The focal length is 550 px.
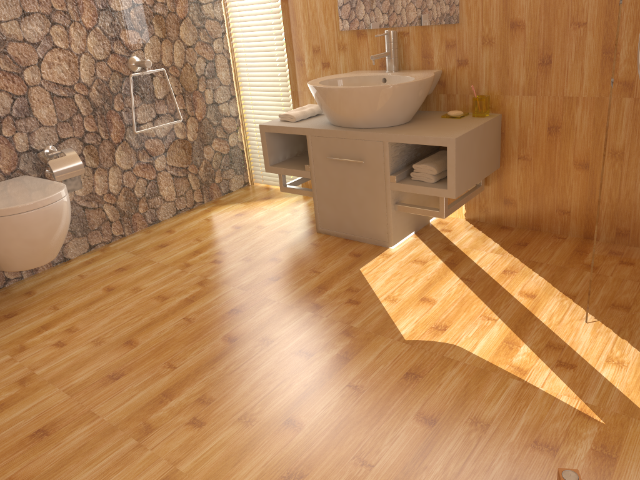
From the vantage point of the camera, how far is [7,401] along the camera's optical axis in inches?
74.1

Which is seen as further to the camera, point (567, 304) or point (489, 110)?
point (489, 110)

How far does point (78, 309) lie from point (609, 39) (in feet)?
8.26

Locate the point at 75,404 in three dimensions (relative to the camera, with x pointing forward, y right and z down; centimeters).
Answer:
(183, -81, 54)

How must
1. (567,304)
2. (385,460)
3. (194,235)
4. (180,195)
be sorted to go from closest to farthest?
(385,460) < (567,304) < (194,235) < (180,195)

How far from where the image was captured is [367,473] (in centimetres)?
145

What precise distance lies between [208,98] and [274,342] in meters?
1.98

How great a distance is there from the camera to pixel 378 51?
293cm

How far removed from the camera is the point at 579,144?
8.12ft

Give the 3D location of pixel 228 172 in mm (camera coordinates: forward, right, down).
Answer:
(3717, -614, -455)

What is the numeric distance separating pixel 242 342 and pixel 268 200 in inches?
64.0

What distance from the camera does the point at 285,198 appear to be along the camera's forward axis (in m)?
3.58

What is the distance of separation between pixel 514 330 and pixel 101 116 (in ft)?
7.57

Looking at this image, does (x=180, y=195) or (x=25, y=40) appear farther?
(x=180, y=195)

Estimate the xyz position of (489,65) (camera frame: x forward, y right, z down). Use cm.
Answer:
(259, 79, -81)

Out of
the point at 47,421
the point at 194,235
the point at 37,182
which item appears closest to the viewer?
the point at 47,421

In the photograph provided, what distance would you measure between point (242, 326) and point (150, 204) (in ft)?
4.63

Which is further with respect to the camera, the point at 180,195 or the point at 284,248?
the point at 180,195

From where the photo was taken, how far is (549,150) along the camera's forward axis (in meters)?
2.56

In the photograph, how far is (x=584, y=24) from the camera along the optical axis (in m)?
2.29

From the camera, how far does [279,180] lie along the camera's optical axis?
10.1 ft

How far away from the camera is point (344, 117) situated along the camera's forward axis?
2.63 meters

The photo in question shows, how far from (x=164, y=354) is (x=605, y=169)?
1635 mm
